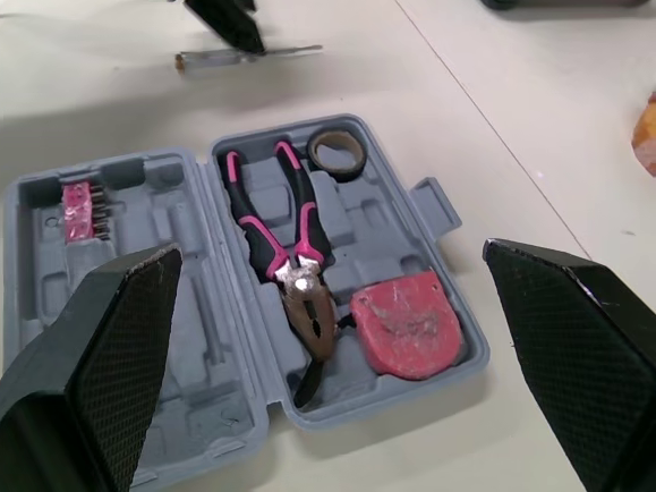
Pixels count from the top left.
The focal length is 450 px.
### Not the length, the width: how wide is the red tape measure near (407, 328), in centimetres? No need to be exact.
6 cm

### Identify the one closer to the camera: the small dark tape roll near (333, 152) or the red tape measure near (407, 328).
the red tape measure

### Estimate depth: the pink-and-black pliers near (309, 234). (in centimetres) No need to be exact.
28 cm

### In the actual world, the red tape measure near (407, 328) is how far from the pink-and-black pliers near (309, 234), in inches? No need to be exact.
3 in

